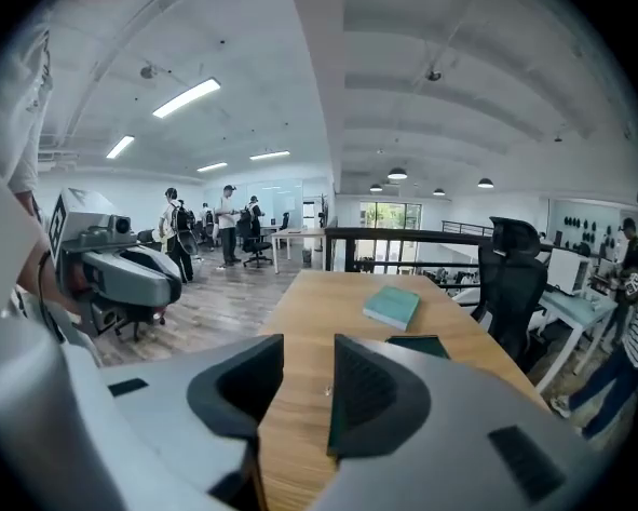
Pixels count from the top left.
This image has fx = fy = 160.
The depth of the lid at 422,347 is 0.32 m.
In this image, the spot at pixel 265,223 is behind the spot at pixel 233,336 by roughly 3.99 m.
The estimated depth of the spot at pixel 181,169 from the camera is 4.34 m.
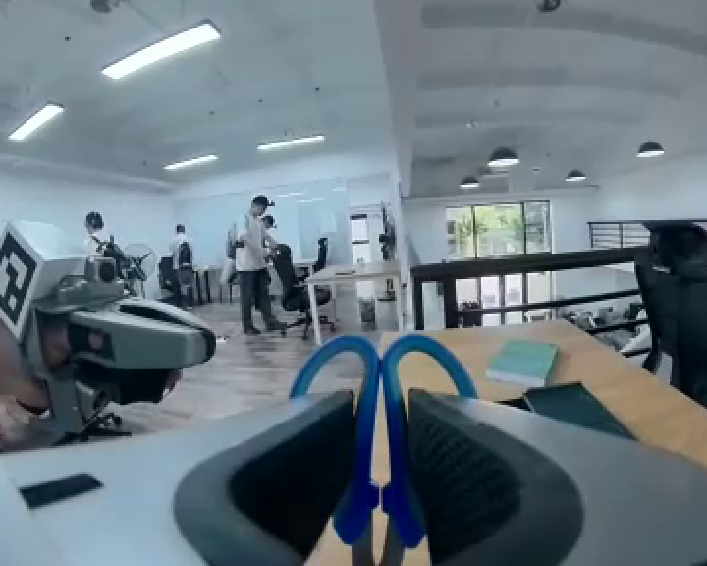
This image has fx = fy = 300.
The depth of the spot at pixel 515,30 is 2.59 m.
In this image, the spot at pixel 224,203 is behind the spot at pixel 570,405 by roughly 5.34 m.
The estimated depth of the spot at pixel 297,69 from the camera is 3.63 m.
